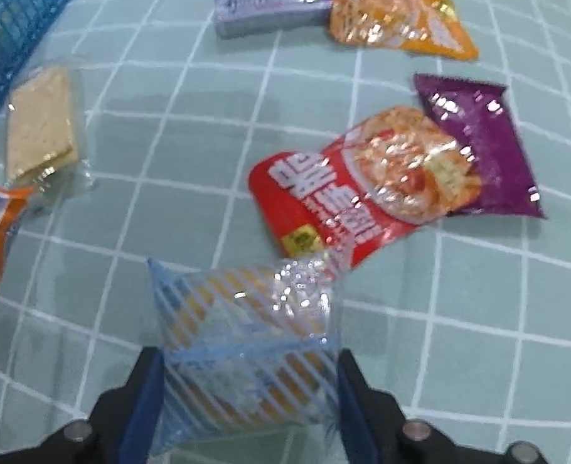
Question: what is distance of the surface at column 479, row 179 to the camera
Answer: ~16 cm

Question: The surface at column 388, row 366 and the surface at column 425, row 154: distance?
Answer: ~9 cm

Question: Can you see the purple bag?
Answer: Yes

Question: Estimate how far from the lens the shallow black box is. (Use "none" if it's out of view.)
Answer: none

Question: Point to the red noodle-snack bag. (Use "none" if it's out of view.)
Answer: column 363, row 188

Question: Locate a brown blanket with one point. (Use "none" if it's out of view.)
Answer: none

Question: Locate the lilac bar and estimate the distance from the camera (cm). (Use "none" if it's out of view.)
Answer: column 269, row 7, 18 cm

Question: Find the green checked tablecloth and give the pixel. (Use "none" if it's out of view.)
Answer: column 558, row 334

